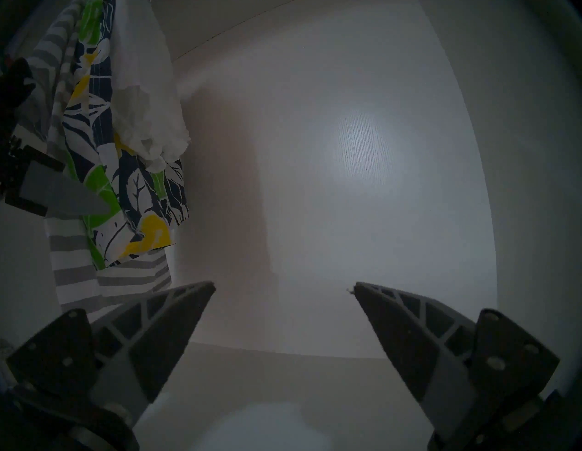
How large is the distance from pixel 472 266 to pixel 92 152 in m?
0.60

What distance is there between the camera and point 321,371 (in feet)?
1.44

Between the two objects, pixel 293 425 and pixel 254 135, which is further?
pixel 254 135

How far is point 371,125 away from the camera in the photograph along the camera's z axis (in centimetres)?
46.0

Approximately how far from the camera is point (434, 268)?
0.42 metres

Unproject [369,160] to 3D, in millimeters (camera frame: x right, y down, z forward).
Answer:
(166, -137, 462)

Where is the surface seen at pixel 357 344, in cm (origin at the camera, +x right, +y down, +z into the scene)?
(14.7, 26.0, 46.8)

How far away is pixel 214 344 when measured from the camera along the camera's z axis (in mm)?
600

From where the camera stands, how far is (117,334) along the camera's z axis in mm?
60

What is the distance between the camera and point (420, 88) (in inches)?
16.61

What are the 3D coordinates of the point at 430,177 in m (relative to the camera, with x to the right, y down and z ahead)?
(0.276, -0.094, 0.421)

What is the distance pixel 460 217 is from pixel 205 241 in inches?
23.95

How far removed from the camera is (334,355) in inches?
19.09

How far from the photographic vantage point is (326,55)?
491mm

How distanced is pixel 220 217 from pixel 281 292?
0.831ft

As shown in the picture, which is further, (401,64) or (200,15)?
(200,15)

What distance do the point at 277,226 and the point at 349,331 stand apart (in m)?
0.29

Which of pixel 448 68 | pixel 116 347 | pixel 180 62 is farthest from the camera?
pixel 180 62

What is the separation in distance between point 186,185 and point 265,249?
12.39 inches

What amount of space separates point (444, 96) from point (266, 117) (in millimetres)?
408

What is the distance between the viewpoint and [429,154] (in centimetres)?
42.0

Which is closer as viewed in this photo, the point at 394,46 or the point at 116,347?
the point at 116,347

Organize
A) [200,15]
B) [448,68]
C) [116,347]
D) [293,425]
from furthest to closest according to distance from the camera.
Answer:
[200,15] → [448,68] → [293,425] → [116,347]
